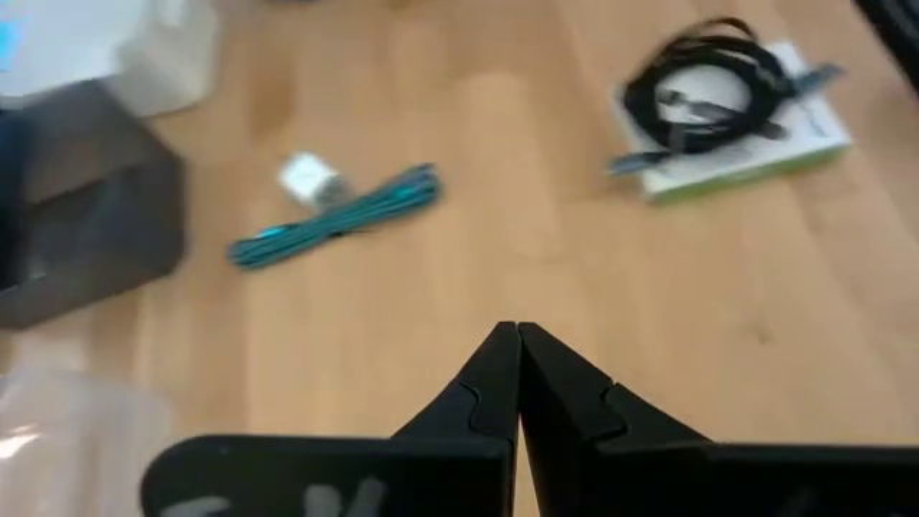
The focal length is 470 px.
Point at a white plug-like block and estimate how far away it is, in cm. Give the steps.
Pixel: (310, 180)
Endpoints: (289, 162), (339, 205)
Span in pixels = sqrt((339 - 289)^2 + (205 - 162)^2) = 66 px
Actual span: about 4.7 cm
Distance = focal length * actual span / span in pixels = 470 * 4.7 / 66 = 33.5 cm
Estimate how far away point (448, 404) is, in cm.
6.7
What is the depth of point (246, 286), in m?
0.35
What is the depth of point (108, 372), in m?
0.35
